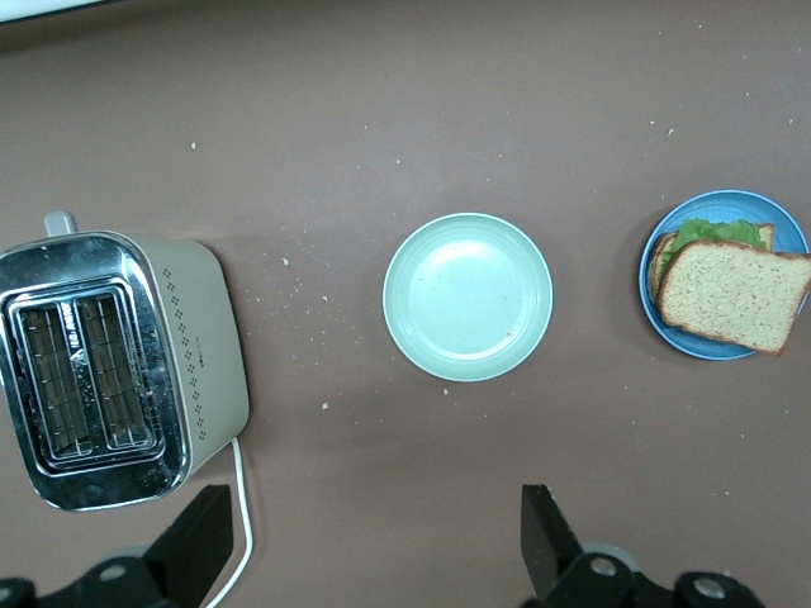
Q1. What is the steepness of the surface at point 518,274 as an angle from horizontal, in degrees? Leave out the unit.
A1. 14

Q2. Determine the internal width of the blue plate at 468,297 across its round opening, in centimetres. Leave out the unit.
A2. 18.6

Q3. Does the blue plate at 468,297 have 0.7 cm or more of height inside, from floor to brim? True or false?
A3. True.

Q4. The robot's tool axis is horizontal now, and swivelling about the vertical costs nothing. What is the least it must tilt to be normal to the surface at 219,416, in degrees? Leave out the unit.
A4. 2

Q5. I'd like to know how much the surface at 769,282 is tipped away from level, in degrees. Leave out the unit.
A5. 12

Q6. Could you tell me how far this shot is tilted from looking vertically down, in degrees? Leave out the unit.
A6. 4

